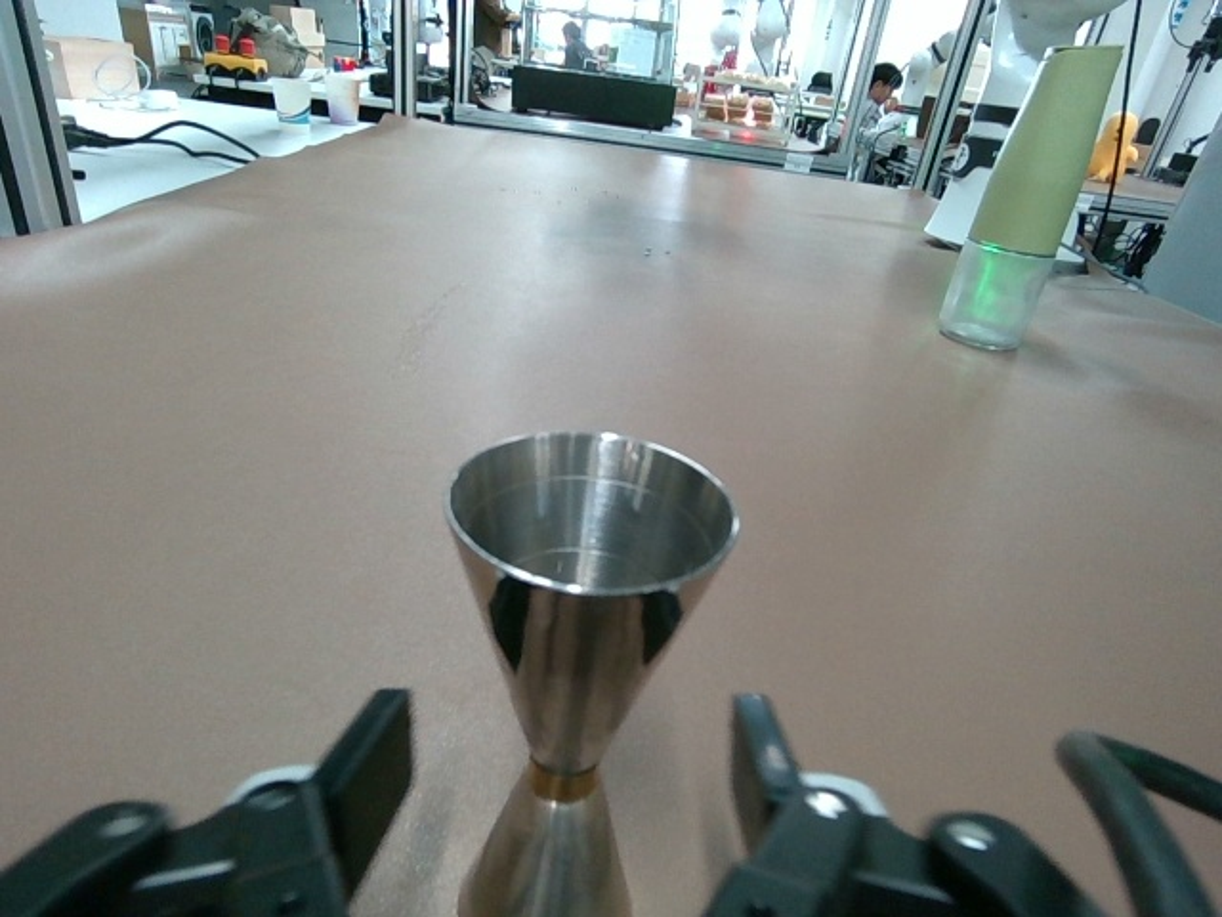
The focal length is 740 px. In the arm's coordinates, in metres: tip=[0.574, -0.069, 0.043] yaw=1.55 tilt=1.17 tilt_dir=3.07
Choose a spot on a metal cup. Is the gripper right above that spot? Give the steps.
Metal cup: at (596, 535)
Going straight down, the gripper lands at: (570, 746)
Gap right in the image ≈ 0.001 m
Gap up in the image ≈ 0.004 m
Image right, in the arm's axes = (cos(yaw), sin(yaw)) = (cos(1.55), sin(1.55)) = (0.021, 1.000)
Image up, in the arm's axes = (-sin(yaw), cos(yaw)) = (-1.000, 0.021)
Move = gap right * image right + gap up * image up = 0.001 * (0.021, 1.000) + 0.004 * (-1.000, 0.021) = (-0.004, 0.001) m
Target = tip + move = (0.574, -0.069) + (-0.004, 0.001) = (0.570, -0.068) m
Length of the move = sqrt((-0.004)^2 + 0.001^2) = 0.004 m
Lined up (within 0.02 m)? 0.004 < 0.02, so yes
